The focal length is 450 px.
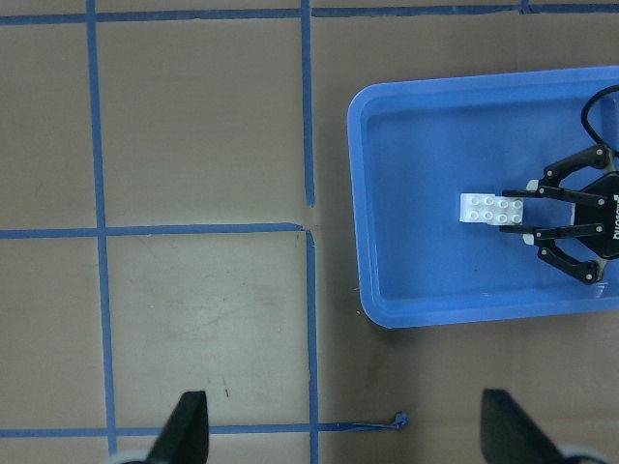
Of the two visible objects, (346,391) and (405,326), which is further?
(346,391)

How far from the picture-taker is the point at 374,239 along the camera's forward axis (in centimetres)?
51.7

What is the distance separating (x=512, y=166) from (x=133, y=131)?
0.43 metres

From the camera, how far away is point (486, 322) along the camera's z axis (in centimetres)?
52.6

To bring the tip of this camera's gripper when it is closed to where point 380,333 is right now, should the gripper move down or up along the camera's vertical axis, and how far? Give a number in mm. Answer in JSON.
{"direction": "down", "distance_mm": 60}

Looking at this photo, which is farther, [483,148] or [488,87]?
[483,148]

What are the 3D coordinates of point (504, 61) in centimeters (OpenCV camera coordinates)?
(21.8, -19.6, 50.7)

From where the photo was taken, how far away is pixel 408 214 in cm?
51.7

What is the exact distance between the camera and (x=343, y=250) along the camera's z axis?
0.52 metres

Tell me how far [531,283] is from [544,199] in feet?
0.32

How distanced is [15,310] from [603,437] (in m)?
0.71

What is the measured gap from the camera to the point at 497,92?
48.9 centimetres

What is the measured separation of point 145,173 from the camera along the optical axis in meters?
0.51

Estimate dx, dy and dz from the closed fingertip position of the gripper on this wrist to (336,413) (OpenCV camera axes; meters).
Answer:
(0.016, 0.155, 0.372)

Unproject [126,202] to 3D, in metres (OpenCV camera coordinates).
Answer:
(-0.213, -0.036, 0.515)

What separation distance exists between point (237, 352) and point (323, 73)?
1.104 ft

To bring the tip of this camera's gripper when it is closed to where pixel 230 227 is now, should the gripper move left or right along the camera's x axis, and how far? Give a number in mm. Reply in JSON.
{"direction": "left", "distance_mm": 106}

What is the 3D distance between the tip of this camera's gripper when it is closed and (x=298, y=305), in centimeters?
36.6

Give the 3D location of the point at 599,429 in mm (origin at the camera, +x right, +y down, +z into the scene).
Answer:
(345, 235, 535)

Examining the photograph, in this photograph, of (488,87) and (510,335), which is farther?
(510,335)

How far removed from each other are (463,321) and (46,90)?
21.06 inches

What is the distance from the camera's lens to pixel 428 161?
0.51m

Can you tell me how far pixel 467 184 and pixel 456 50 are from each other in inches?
5.94

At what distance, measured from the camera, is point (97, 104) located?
1.670ft

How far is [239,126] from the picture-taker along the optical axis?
0.51 metres
